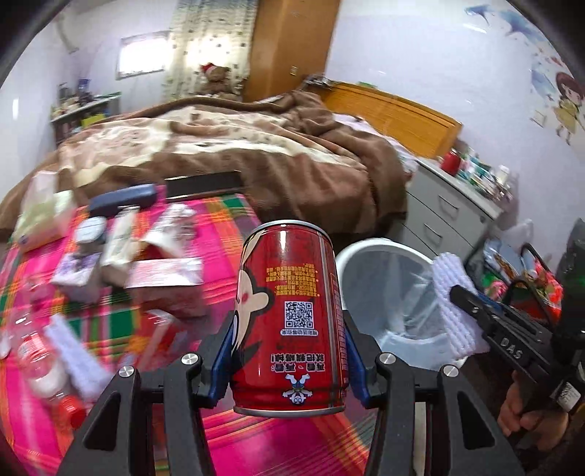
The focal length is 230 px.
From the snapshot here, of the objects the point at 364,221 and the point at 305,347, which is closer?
the point at 305,347

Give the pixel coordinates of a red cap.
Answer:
(73, 412)

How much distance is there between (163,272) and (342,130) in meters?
1.005

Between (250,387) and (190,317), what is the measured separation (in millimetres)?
165

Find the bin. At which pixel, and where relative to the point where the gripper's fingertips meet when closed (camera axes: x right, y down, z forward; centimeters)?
(350, 252), offset (8.9, -4.2, 19.0)

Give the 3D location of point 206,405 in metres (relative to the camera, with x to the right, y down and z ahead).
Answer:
(-0.029, 0.052, 0.063)

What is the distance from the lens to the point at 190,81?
1680mm

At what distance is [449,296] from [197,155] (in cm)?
65.3

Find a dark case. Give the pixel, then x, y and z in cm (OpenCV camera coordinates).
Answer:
(124,197), at (-28.6, -10.2, 30.2)

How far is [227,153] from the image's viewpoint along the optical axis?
60.2 cm

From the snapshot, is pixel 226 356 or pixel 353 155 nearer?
pixel 226 356

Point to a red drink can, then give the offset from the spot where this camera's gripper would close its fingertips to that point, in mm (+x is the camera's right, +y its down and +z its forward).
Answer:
(288,311), offset (0, -13, -44)

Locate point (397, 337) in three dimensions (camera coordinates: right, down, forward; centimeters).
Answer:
(21.7, 16.0, 39.7)

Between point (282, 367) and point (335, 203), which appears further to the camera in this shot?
point (335, 203)

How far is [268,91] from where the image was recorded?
155.8 centimetres

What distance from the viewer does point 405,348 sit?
1.198 feet

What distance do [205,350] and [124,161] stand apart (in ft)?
2.538

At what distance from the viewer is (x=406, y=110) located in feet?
3.308

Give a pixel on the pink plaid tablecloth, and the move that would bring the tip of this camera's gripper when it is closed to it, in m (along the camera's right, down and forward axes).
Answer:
(227,234), offset (-0.089, -0.067, 0.183)

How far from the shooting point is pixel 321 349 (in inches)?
3.16

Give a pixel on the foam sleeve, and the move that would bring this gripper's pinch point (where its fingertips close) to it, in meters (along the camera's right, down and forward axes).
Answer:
[451, 272], offset (0.171, -0.019, 0.063)

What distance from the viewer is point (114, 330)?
0.178 meters

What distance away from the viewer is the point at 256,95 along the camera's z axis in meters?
1.762
